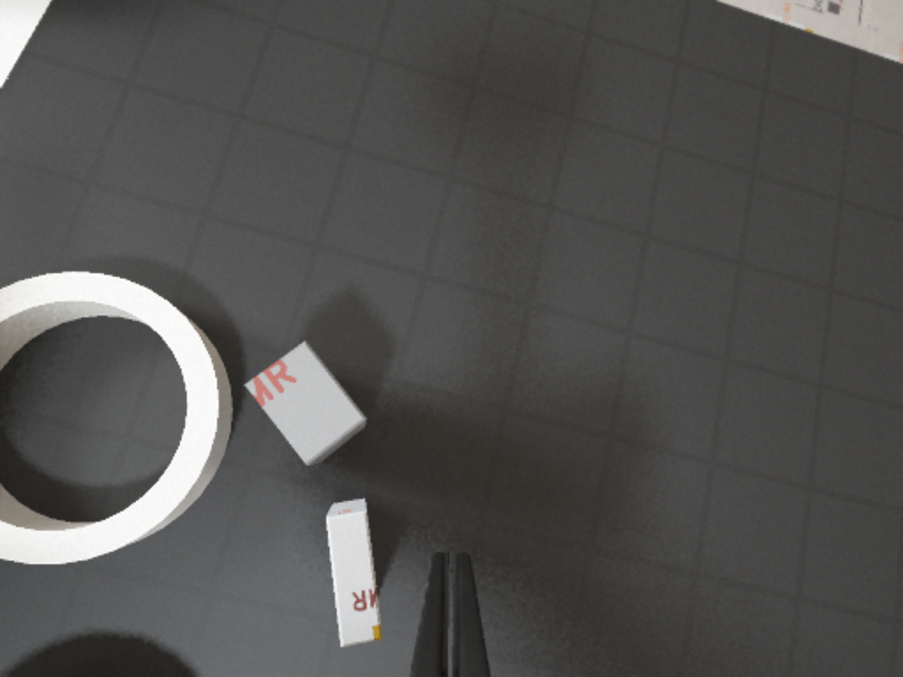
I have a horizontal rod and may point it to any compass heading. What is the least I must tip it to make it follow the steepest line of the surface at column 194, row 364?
Approx. 0 deg
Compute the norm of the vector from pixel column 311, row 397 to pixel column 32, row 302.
Approx. 109 mm
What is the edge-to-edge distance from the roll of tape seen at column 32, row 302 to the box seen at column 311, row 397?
Approx. 15 mm
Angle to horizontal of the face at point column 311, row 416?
Approx. 0 deg
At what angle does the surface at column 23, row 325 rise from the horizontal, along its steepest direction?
Approx. 90 deg
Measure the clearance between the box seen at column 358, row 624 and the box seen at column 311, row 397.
Approx. 16 mm
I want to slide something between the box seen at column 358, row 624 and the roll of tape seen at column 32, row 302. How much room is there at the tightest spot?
Approx. 45 mm
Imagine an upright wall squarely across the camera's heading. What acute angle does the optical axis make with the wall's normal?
Approx. 76 deg
